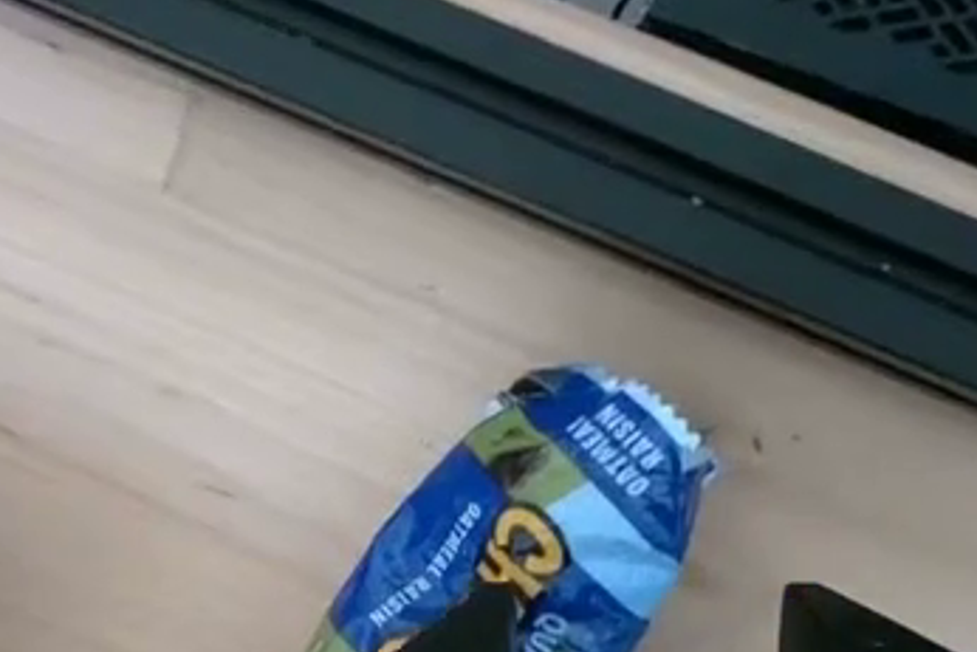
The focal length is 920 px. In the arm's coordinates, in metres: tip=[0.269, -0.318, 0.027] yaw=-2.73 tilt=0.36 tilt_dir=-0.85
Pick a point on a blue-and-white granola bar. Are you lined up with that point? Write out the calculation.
Blue-and-white granola bar: pixel (574, 577)
Going straight down, the gripper lands at: (652, 610)
Offset right in the picture ≈ -0.010 m
Offset up in the picture ≈ 0.005 m
Picture right, in the arm's axes = (cos(yaw), sin(yaw)) = (cos(-2.73), sin(-2.73)) = (-0.916, -0.400)
Picture up, in the arm's axes = (-sin(yaw), cos(yaw)) = (0.400, -0.916)
Move = offset right · picture right + offset up · picture up = -0.010 · (-0.916, -0.400) + 0.005 · (0.400, -0.916) = (0.011, -0.001) m
New position = tip + move = (0.269, -0.318) + (0.011, -0.001) = (0.280, -0.319) m
Length of the move = √(0.011² + (-0.001)²) = 0.011 m
Lined up (within 0.02 m)? 0.011 < 0.02, so yes
